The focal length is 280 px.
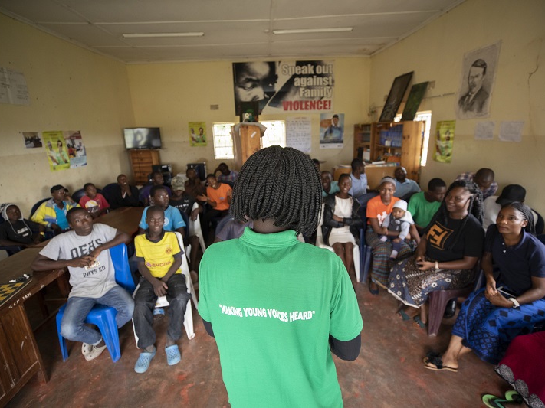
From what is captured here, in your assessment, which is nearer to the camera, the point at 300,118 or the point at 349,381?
the point at 349,381

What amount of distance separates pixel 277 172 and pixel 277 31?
4.85 metres

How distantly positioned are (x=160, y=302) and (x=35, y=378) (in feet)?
3.35

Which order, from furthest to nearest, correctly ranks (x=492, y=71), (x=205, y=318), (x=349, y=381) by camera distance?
(x=492, y=71) → (x=349, y=381) → (x=205, y=318)

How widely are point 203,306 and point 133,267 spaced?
94.8 inches

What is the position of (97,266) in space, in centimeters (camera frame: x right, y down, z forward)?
(-149, 54, 235)

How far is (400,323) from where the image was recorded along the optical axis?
8.50 ft

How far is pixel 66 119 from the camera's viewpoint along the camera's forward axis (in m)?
4.62

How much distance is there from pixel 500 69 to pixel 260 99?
187 inches

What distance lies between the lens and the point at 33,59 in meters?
4.04

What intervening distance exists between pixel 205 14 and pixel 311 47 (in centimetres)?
270

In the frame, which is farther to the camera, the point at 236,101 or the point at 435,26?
the point at 236,101

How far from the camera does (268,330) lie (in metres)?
0.74

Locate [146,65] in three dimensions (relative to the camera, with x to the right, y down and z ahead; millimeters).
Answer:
(-2982, -3287, 6561)

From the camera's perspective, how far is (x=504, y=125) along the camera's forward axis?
10.4ft

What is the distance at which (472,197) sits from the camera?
2.37 metres

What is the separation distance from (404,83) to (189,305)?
5.18 m

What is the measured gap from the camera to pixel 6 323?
180 cm

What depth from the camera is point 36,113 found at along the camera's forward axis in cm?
404

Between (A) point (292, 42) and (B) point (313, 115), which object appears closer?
(A) point (292, 42)

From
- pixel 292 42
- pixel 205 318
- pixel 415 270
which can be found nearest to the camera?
pixel 205 318

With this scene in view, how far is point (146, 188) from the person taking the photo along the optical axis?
16.4ft

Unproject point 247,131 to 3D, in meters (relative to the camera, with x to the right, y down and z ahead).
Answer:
(-0.29, -0.86, 3.29)
